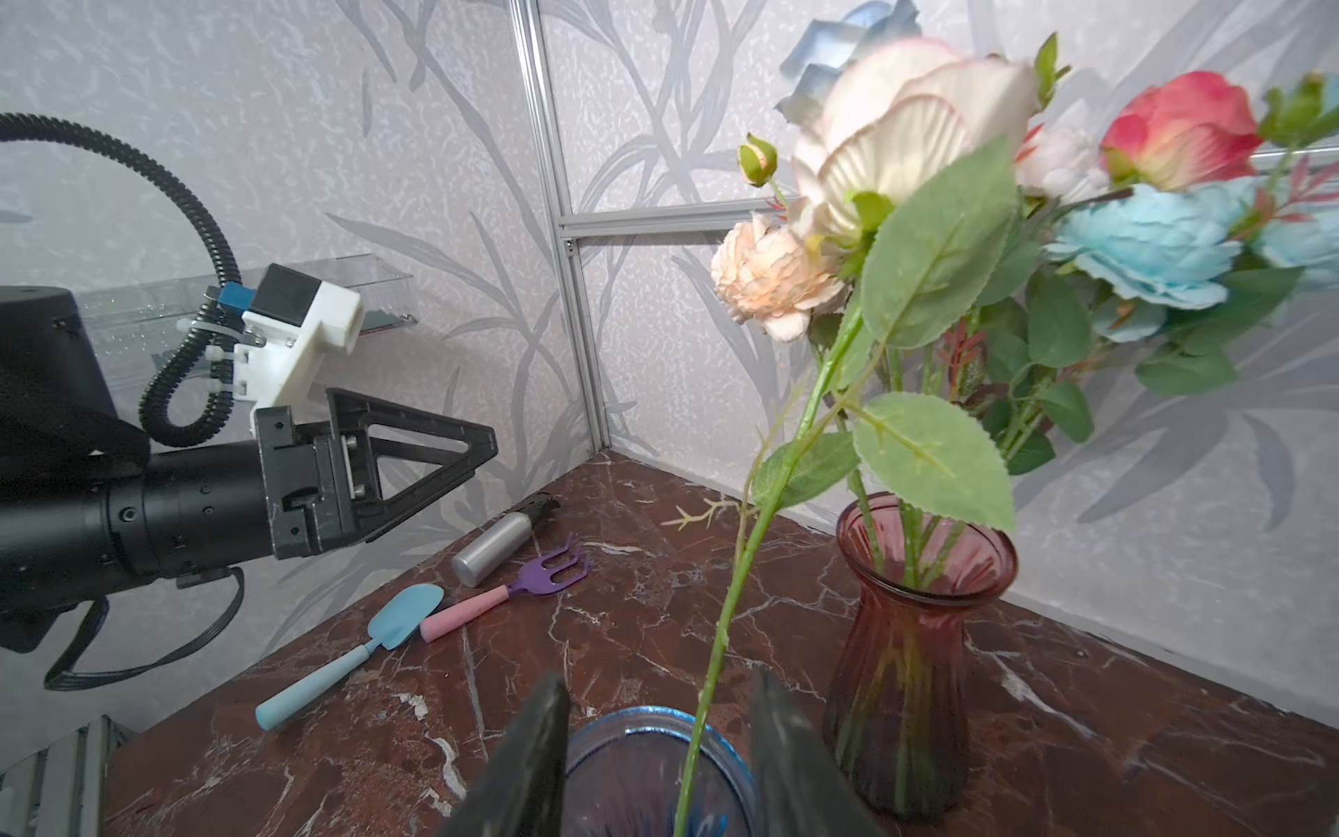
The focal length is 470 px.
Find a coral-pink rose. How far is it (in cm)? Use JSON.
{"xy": [1183, 137], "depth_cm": 26.7}
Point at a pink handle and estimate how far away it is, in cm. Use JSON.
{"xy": [457, 614], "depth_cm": 56.7}
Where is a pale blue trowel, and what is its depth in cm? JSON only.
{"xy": [397, 620], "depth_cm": 57.5}
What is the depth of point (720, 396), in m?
0.736
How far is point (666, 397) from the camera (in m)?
0.820
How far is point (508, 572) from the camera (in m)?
0.644
